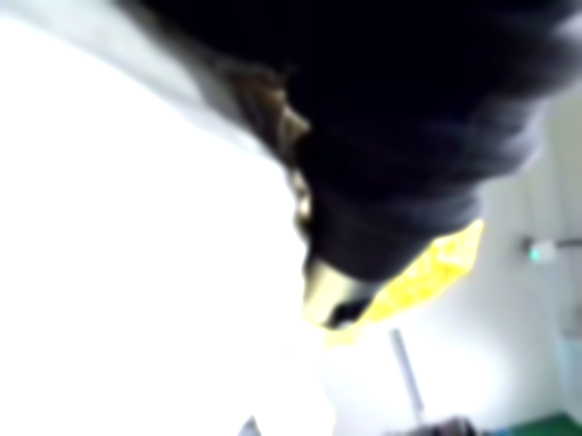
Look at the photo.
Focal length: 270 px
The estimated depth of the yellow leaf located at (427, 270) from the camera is 123 mm.
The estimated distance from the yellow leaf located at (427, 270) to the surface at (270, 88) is 99 mm.
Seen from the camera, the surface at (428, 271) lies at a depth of 124 mm.
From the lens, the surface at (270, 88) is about 80 mm away.
